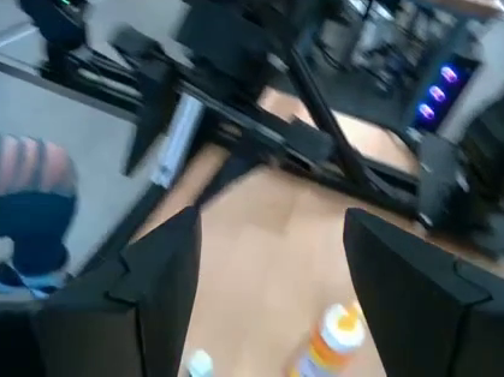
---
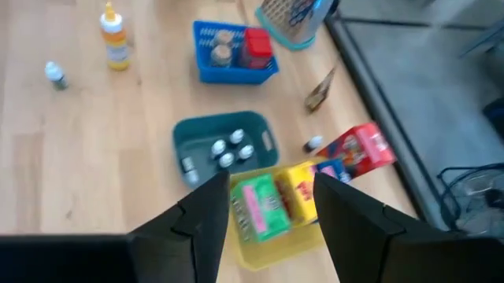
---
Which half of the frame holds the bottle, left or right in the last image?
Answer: Left
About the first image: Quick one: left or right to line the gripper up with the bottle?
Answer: Right
